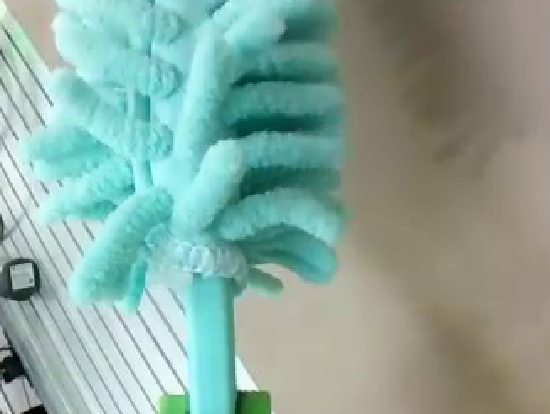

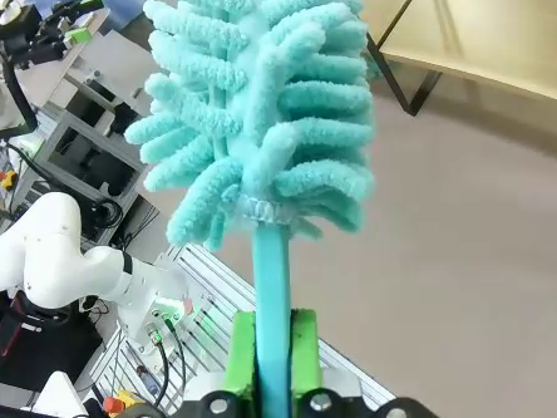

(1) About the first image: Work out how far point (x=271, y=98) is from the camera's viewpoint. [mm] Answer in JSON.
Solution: {"answer_mm": 120}
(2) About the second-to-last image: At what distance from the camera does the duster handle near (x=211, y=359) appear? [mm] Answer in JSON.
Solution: {"answer_mm": 119}
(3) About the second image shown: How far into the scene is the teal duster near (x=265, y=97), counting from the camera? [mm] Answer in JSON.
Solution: {"answer_mm": 110}
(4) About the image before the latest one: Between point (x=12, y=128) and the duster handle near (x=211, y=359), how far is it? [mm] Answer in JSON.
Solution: {"answer_mm": 693}
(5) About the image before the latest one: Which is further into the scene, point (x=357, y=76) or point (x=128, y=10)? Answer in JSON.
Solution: {"answer": "point (x=357, y=76)"}
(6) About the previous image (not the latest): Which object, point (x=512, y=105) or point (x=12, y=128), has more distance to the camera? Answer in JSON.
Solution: {"answer": "point (x=12, y=128)"}
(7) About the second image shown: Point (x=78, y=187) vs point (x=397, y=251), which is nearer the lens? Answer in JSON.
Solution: {"answer": "point (x=397, y=251)"}
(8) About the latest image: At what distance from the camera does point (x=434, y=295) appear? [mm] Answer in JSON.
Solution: {"answer_mm": 603}
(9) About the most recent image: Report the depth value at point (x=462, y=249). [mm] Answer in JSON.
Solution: {"answer_mm": 607}
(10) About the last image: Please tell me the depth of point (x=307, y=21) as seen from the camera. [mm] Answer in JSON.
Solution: {"answer_mm": 110}
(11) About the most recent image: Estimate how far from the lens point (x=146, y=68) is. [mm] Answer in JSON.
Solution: {"answer_mm": 3234}
